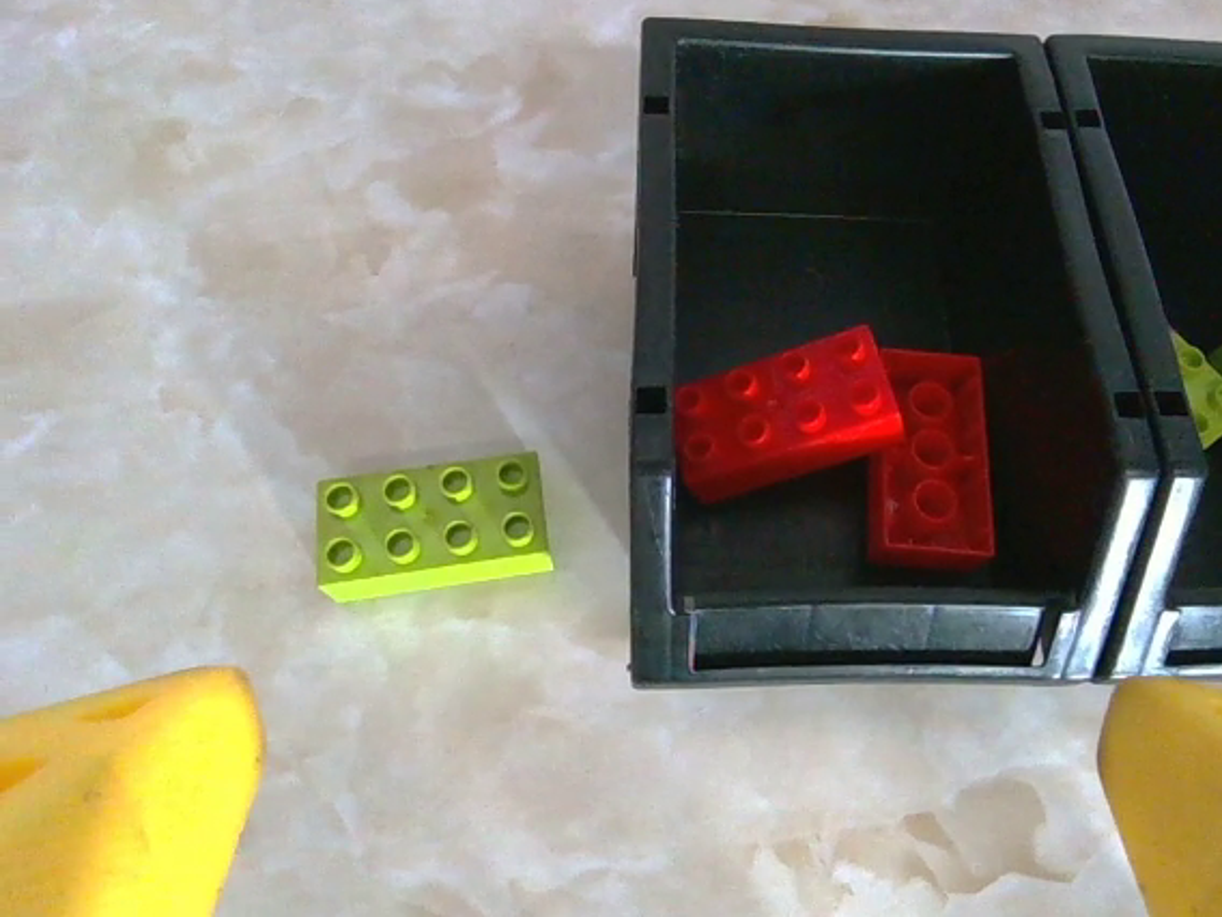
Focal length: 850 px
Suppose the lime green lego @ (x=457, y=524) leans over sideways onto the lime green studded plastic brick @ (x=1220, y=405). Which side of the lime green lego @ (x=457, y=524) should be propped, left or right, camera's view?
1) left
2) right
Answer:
2)
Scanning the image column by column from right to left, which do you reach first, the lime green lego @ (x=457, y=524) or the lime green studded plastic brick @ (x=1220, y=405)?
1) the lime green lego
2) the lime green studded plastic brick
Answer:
2)
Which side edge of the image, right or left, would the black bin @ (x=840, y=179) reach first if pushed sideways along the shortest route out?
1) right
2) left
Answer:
1)
